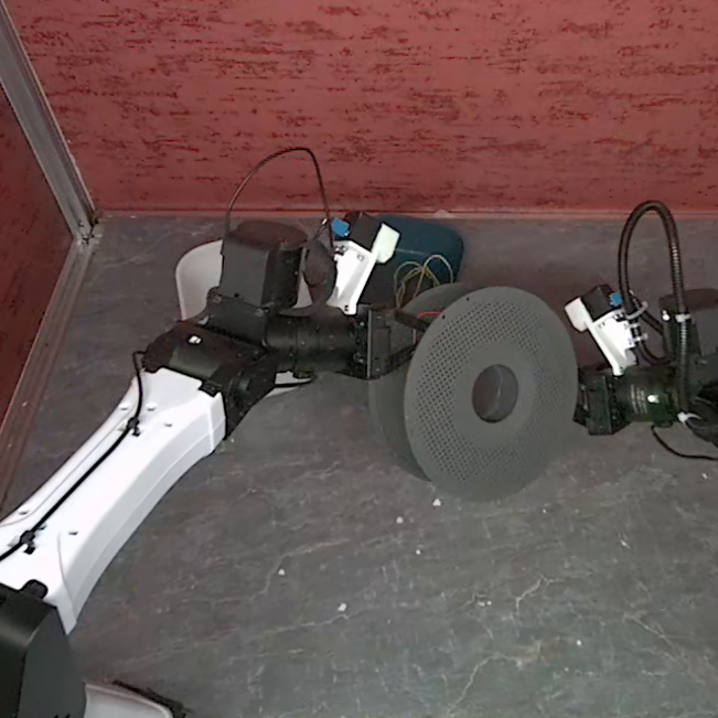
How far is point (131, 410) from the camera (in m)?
0.54
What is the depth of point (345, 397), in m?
1.04
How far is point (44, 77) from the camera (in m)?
1.09
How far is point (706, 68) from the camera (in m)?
1.06
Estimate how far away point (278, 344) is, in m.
0.66
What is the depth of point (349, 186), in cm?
124.0
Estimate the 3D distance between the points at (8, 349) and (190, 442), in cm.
66.5
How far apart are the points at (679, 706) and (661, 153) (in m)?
0.73
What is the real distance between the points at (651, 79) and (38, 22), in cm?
79.9
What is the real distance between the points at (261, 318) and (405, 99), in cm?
56.3
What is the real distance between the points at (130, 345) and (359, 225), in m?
0.53
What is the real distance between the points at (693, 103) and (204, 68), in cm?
66.5
